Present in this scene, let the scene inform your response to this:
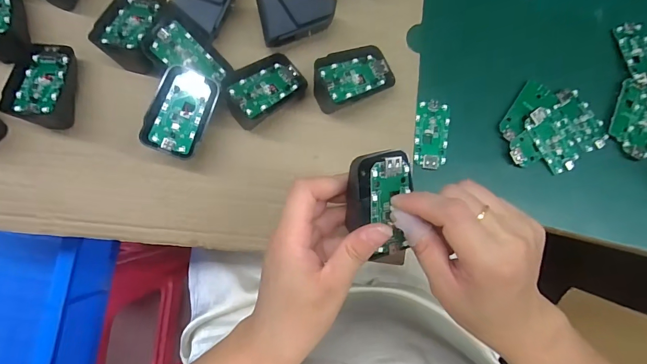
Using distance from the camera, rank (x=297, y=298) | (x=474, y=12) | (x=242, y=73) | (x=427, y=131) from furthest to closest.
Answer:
(x=474, y=12), (x=427, y=131), (x=242, y=73), (x=297, y=298)

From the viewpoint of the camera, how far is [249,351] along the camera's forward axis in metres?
0.23

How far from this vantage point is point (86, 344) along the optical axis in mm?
513

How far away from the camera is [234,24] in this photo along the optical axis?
35.2 cm

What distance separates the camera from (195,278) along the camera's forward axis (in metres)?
0.49

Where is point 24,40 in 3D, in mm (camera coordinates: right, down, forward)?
(-252, -119, 313)

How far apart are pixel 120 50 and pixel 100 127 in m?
0.07

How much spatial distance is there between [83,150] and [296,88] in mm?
198

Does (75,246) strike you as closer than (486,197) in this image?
No

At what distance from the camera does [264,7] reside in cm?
31.6

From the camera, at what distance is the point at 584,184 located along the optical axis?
1.182ft

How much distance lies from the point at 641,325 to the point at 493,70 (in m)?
0.40

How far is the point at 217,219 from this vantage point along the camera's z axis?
336 millimetres

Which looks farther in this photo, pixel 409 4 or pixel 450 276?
pixel 409 4

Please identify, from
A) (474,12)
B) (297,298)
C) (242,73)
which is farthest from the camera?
(474,12)

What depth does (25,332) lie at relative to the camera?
570mm

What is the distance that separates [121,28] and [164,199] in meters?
0.15

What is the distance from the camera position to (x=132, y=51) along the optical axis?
306mm

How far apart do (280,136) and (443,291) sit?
190 millimetres

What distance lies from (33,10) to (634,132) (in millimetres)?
566

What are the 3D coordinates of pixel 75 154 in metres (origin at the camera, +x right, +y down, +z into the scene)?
(-0.221, -0.024, 0.330)

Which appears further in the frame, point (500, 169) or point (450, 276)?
point (500, 169)

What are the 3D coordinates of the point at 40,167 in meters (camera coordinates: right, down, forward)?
(-0.253, -0.013, 0.329)
